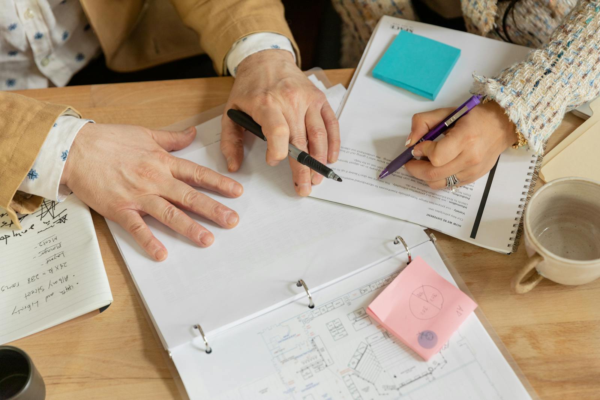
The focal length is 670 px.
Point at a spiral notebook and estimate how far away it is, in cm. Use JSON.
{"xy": [392, 128], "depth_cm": 76.1}
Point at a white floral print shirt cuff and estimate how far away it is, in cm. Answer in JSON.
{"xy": [53, 159], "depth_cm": 70.3}
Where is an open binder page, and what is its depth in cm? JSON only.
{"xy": [254, 250], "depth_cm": 67.6}
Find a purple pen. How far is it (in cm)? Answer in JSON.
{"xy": [431, 134], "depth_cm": 71.1}
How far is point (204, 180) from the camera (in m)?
0.72
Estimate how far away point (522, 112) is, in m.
0.70
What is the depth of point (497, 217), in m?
0.69
